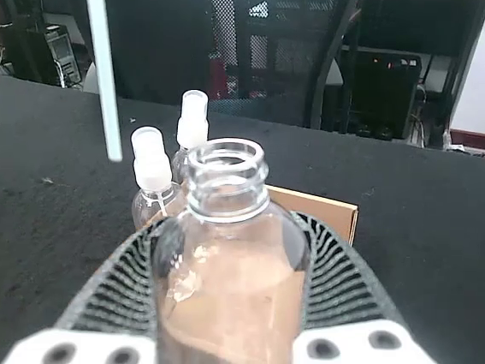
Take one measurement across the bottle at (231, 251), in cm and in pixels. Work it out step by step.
True span ≈ 4.2 cm
Opposite edges: (155, 251), (308, 251)
Span in the image = 308 − 155 = 153 px
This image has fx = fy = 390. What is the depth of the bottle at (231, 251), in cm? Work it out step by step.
Distance = focal length × true span ÷ span in the image = 390 × 4.2 ÷ 153 = 10.7 cm
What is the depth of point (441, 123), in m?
1.877
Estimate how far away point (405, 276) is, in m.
0.302
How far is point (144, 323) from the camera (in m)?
0.084
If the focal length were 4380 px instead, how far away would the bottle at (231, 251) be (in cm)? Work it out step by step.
Distance = focal length × true span ÷ span in the image = 4380 × 4.2 ÷ 153 = 120.2 cm
